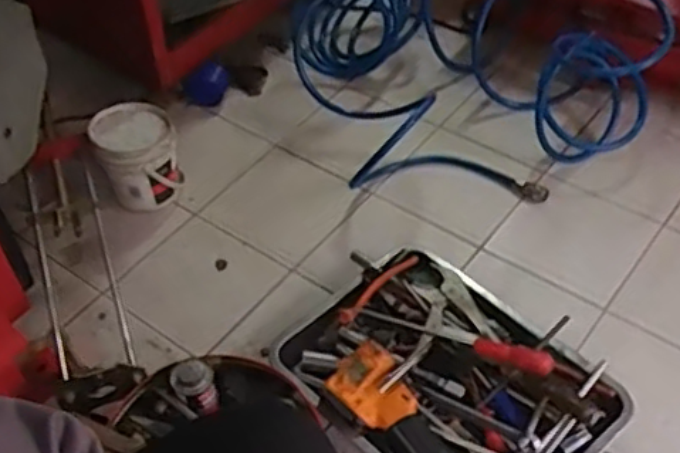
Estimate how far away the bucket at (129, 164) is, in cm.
127.2
